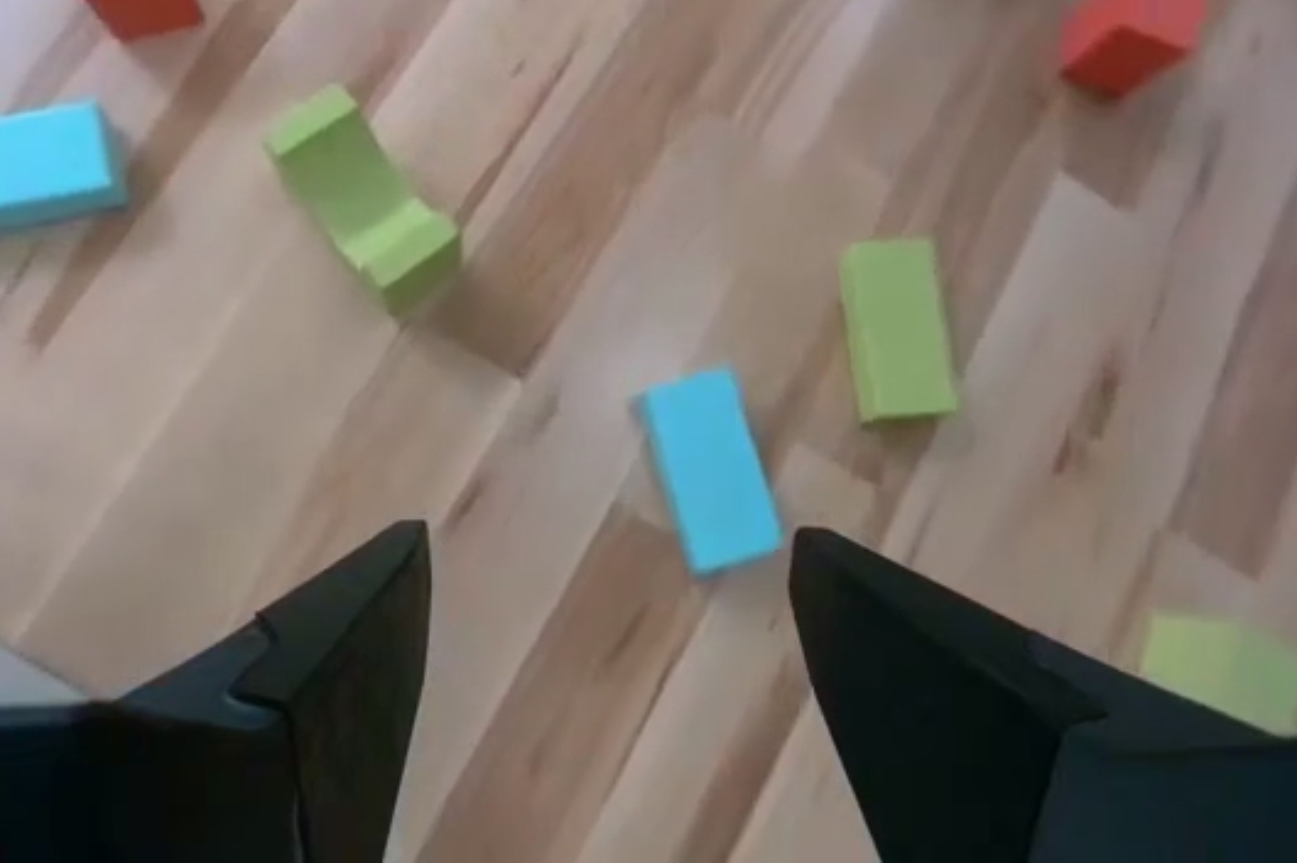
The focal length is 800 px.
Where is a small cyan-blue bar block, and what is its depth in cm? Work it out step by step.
Position in the image: (692, 410)
Edges: (683, 381), (741, 563)
Apparent span = √((741 - 683)² + (563 - 381)²) = 191 px
Real span ≈ 6.0 cm
Depth = focal length × real span / apparent span = 800 × 6.0 / 191 = 25.1 cm
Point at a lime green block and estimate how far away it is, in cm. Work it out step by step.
Position in the image: (898, 346)
Edges: (884, 240), (910, 417)
Apparent span = √((910 - 884)² + (417 - 240)²) = 179 px
Real span ≈ 6.1 cm
Depth = focal length × real span / apparent span = 800 × 6.1 / 179 = 27.3 cm
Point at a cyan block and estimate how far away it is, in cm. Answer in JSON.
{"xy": [15, 172], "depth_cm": 23.7}
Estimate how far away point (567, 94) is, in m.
0.278
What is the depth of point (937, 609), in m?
0.078
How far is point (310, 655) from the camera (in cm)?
6.6
